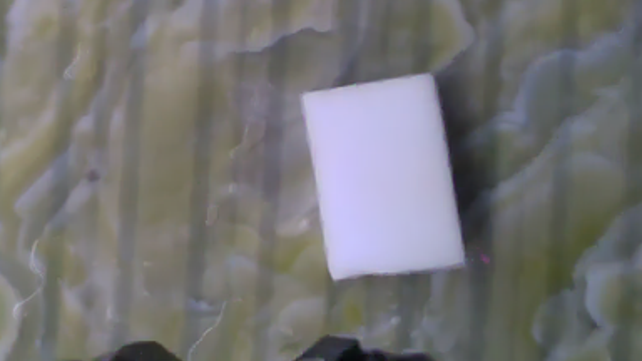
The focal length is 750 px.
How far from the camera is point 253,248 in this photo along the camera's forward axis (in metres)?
0.412

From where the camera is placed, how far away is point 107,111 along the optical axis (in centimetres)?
40.3

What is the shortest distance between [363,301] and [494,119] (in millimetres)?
121

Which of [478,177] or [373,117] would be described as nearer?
[373,117]

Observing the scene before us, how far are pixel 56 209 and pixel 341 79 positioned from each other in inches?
6.76

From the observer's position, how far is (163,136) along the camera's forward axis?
0.405 m

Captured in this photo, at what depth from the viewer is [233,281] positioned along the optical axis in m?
0.412

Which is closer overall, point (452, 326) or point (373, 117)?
point (373, 117)

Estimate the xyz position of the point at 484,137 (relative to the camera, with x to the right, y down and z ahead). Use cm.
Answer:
(8.7, -2.3, 41.4)

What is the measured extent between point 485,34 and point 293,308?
0.180m

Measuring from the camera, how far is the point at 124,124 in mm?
404

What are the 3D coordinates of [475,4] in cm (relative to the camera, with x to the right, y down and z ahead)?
(8.2, -9.5, 40.9)

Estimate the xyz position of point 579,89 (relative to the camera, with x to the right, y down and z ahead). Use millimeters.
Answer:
(137, -49, 416)

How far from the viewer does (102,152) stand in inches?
15.90

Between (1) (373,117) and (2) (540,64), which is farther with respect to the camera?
(2) (540,64)

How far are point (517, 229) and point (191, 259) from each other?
0.579 feet

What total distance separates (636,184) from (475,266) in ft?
0.311

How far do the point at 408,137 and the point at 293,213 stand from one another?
0.250 ft

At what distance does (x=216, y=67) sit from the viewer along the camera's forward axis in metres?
0.404

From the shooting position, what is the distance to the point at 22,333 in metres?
0.408

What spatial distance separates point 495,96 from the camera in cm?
41.3
